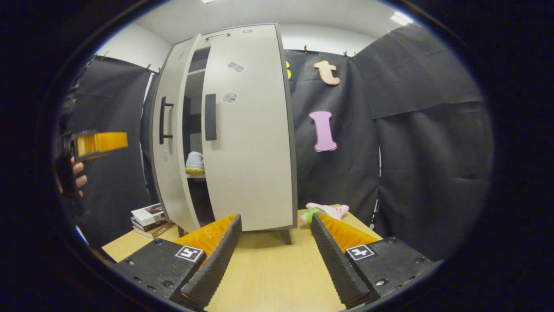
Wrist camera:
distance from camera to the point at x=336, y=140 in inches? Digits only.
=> 37
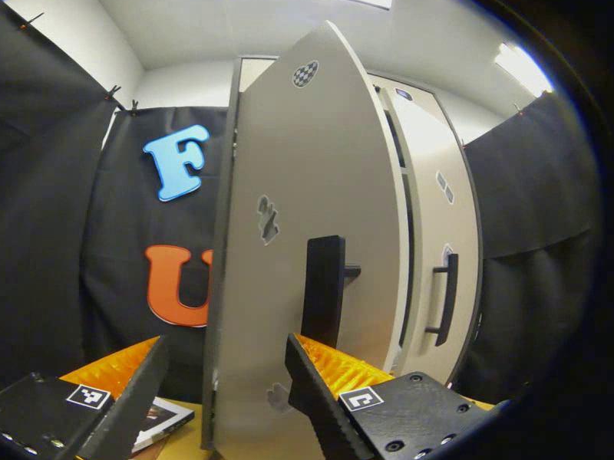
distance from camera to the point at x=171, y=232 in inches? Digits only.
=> 29
